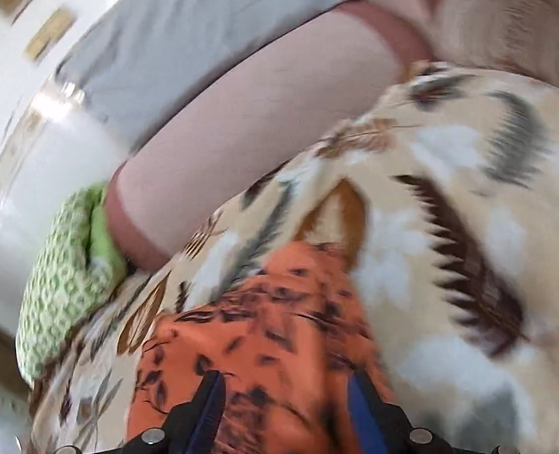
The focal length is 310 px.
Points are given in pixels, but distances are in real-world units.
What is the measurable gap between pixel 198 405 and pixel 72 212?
799mm

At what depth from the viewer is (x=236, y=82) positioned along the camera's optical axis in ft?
1.913

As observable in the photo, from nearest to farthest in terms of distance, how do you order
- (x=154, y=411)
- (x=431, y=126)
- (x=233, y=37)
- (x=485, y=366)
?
(x=485, y=366), (x=154, y=411), (x=431, y=126), (x=233, y=37)

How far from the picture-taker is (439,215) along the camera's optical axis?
25.7 centimetres

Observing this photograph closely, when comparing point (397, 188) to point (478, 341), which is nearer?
point (478, 341)

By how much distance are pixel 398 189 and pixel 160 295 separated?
420 mm

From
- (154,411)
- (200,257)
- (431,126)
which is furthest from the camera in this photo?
(200,257)

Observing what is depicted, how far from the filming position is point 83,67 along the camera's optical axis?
0.591m

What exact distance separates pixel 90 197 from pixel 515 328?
939 millimetres

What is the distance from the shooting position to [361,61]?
0.536 meters

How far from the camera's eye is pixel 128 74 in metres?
0.609

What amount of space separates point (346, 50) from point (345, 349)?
0.565 metres

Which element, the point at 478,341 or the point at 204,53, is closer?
the point at 478,341

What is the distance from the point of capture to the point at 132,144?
0.682 metres

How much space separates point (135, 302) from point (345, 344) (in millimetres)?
510

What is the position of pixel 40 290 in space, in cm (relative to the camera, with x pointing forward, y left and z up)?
(58.1, 58.4, -11.9)

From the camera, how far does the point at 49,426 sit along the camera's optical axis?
45.8 cm

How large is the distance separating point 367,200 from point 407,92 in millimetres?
287

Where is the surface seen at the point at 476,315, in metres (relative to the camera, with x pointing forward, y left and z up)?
(0.173, -0.134, -0.053)

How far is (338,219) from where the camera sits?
35.0 centimetres

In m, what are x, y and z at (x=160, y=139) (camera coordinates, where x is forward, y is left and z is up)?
(0.627, 0.254, 0.200)

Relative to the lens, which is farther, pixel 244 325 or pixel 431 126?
pixel 431 126

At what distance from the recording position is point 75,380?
501mm
